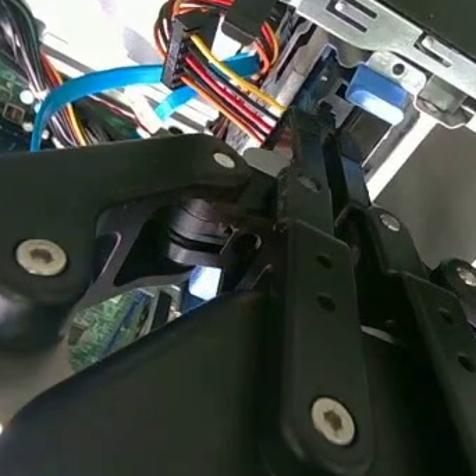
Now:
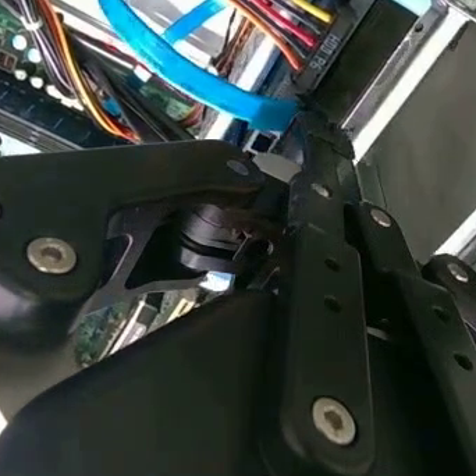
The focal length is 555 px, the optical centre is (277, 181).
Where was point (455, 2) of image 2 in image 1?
[426, 104]
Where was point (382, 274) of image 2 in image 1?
on the gripper
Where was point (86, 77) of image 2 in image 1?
[89, 134]
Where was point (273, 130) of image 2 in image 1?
hidden
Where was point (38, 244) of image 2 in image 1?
on the gripper
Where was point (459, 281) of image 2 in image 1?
on the gripper
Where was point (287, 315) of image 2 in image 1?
on the gripper
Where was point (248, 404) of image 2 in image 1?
on the gripper
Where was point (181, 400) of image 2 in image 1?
on the gripper
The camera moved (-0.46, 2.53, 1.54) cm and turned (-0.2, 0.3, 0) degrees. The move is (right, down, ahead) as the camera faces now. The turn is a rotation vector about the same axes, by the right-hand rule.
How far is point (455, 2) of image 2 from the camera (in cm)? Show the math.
In image 1: (426, 104)
Lens distortion: small
Corrected for the turn = (426, 104) rotated by (0.2, -0.3, 0) degrees = (423, 102)
Parallax in y = 102 − 2 = 100 px
Pixels from centre = 102 − 181 = -79 px
Depth = (focal length × move down − pixels from centre × move ahead) ÷ parallax = (555 × 2.53 − (-79) × 1.54) ÷ 100 = (1404.15 − (-121.66)) ÷ 100 = 1525.81 ÷ 100 = 15.3 cm
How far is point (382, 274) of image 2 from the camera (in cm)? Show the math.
In image 1: it moves with the camera, so can't triangulate
Estimated depth ≈ 10.4 cm
